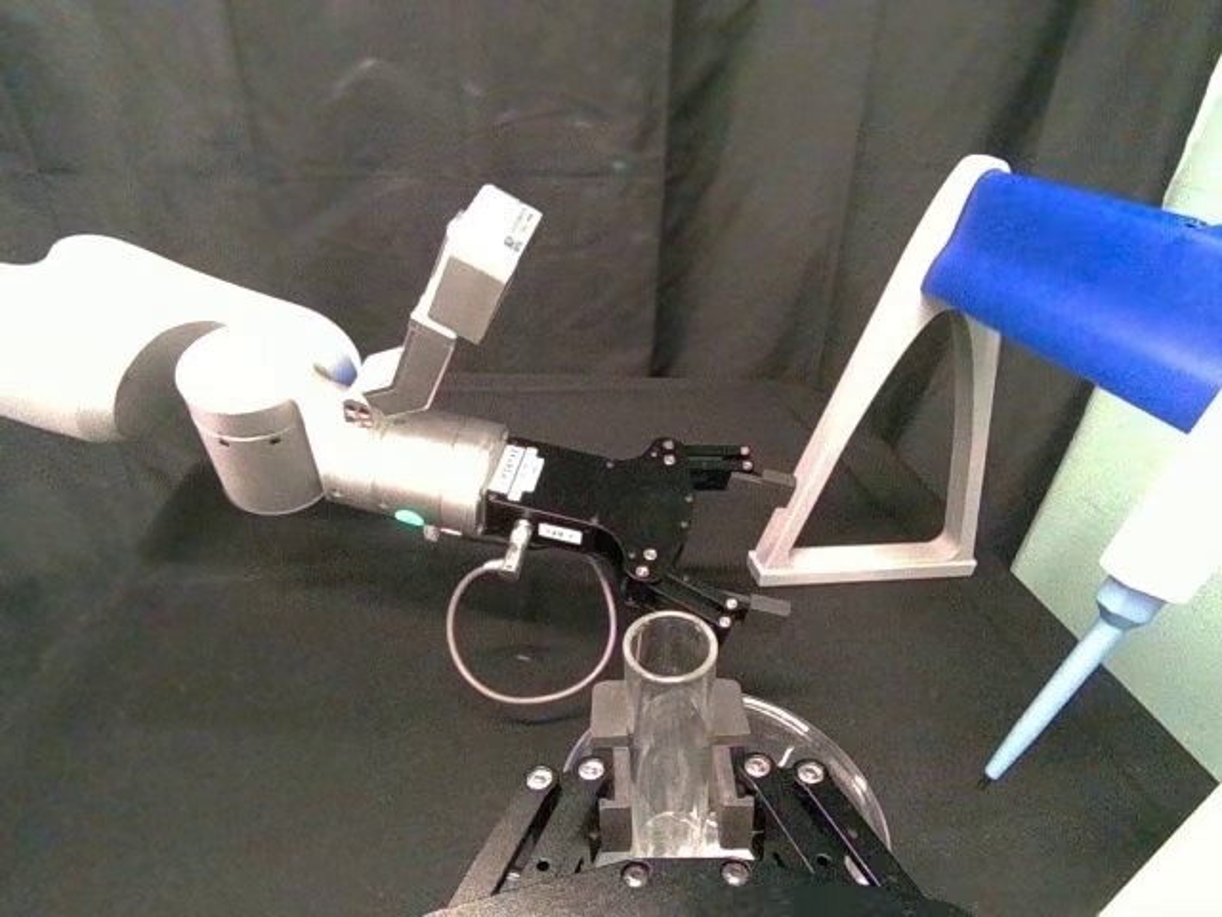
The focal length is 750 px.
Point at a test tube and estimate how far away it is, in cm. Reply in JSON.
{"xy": [669, 644], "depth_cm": 14.1}
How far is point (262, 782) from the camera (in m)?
0.346
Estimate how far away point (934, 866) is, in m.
0.343
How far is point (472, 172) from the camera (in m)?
0.699
